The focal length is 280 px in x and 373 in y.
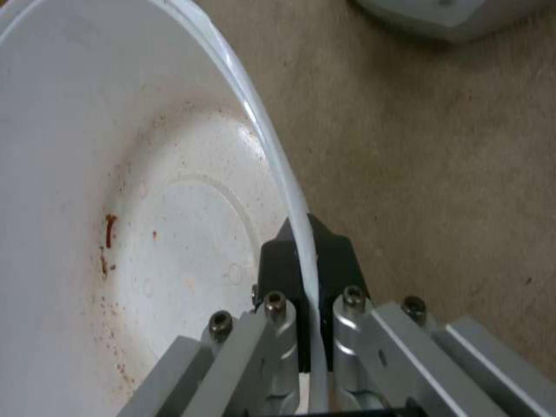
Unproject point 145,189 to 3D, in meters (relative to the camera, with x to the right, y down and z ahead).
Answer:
(-0.118, -0.014, 0.251)

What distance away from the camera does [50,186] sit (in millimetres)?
227

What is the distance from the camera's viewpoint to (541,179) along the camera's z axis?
20.54 inches

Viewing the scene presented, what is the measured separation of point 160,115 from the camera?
0.227 metres

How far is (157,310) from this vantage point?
0.819ft

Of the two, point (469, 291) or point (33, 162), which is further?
point (469, 291)

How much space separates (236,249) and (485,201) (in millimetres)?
565

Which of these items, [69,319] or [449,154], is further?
[449,154]

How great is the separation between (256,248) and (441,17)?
0.465 meters

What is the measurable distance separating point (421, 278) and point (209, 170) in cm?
56.8

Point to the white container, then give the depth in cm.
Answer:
(145, 191), 25.1 cm

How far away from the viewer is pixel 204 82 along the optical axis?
7.67 inches

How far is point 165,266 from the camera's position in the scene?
9.71 inches

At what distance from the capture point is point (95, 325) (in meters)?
0.253

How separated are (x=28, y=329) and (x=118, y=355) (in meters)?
0.068

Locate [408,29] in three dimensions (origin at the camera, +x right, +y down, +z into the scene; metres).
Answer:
(0.261, -0.269, 0.561)

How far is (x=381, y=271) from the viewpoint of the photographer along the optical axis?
2.204 ft

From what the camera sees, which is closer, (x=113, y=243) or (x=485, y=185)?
(x=113, y=243)
